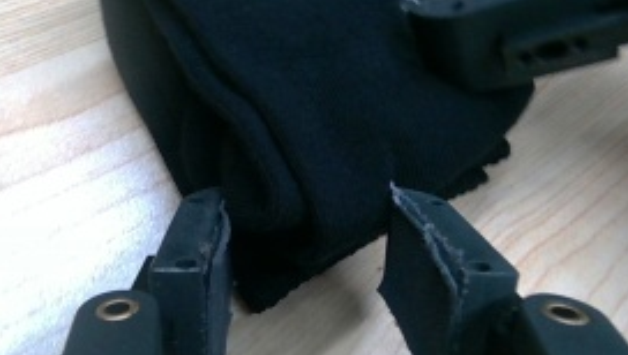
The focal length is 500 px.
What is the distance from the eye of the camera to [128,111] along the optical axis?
12.5cm

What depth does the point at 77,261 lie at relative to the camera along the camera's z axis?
0.330 feet

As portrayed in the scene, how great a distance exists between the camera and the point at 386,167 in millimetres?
96

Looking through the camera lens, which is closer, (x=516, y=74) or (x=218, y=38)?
(x=218, y=38)

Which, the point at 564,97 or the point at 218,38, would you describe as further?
the point at 564,97

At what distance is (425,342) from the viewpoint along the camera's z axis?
0.079m

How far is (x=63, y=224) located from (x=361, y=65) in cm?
7.1

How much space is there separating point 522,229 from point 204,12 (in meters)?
0.101

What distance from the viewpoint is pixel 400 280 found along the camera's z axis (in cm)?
8.9

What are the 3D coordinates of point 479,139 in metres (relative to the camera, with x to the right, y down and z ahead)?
(0.034, -0.008, 0.108)

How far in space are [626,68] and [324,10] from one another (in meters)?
0.146

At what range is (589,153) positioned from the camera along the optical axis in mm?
164

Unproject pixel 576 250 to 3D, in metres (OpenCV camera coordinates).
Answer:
(0.070, 0.020, 0.141)

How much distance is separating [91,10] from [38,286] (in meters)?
0.083

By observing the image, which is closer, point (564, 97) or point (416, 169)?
point (416, 169)

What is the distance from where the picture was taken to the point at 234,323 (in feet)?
0.330

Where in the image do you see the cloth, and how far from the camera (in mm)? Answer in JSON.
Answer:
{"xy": [303, 63], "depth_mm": 93}

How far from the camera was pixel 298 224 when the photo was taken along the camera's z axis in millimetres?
87
